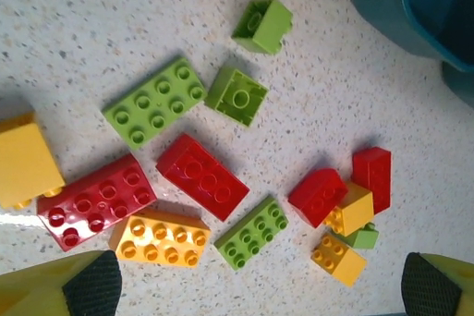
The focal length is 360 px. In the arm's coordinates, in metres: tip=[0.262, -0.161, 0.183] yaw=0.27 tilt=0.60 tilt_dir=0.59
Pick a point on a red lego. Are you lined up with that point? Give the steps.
Red lego: at (94, 202)
Where the gripper would land if it went straight down: (120, 129)
Gap right in the image ≈ -0.022 m
Gap up in the image ≈ -0.042 m
Image right, in the arm's axes = (cos(yaw), sin(yaw)) = (cos(0.27), sin(0.27)) = (0.964, 0.267)
Image up, in the arm's axes = (-sin(yaw), cos(yaw)) = (-0.267, 0.964)
Move = gap right · image right + gap up · image up = -0.022 · (0.964, 0.267) + (-0.042) · (-0.267, 0.964) = (-0.010, -0.046) m
New position = tip + move = (0.262, -0.161) + (-0.010, -0.046) = (0.252, -0.207) m
Distance to move = √((-0.010)² + (-0.046)²) = 0.047 m
Lined up (within 0.02 m)? 0.047 ≥ 0.02, so no
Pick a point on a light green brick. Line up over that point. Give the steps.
Light green brick: at (242, 242)
Where the gripper would land if it went straight down: (120, 129)
Gap right in the image ≈ 0.084 m
Gap up in the image ≈ -0.108 m
Image right, in the arm's axes = (cos(yaw), sin(yaw)) = (cos(0.27), sin(0.27)) = (0.964, 0.267)
Image up, in the arm's axes = (-sin(yaw), cos(yaw)) = (-0.267, 0.964)
Move = gap right · image right + gap up · image up = 0.084 · (0.964, 0.267) + (-0.108) · (-0.267, 0.964) = (0.110, -0.082) m
New position = tip + move = (0.262, -0.161) + (0.110, -0.082) = (0.372, -0.243) m
Distance to move = √(0.110² + (-0.082)²) = 0.137 m
Lined up before the move (within 0.02 m)? 0.137 ≥ 0.02, so no
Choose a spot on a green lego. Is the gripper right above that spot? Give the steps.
Green lego: at (151, 106)
Where the gripper would land if it went straight down: (120, 129)
Gap right in the image ≈ 0.021 m
Gap up in the image ≈ 0.012 m
Image right, in the arm's axes = (cos(yaw), sin(yaw)) = (cos(0.27), sin(0.27)) = (0.964, 0.267)
Image up, in the arm's axes = (-sin(yaw), cos(yaw)) = (-0.267, 0.964)
Move = gap right · image right + gap up · image up = 0.021 · (0.964, 0.267) + 0.012 · (-0.267, 0.964) = (0.017, 0.017) m
New position = tip + move = (0.262, -0.161) + (0.017, 0.017) = (0.279, -0.144) m
Distance to move = √(0.017² + 0.017²) = 0.024 m
Lined up (within 0.02 m)? 0.024 ≥ 0.02, so no
